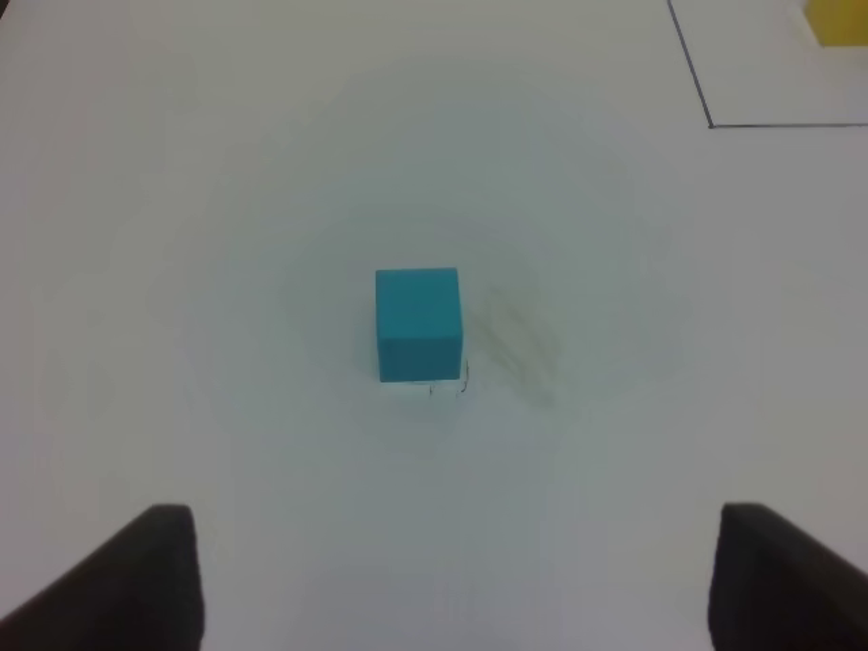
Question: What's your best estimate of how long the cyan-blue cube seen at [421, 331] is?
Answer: 5.4cm

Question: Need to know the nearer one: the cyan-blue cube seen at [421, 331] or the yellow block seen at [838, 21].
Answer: the cyan-blue cube

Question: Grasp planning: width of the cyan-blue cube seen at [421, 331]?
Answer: 3.8cm

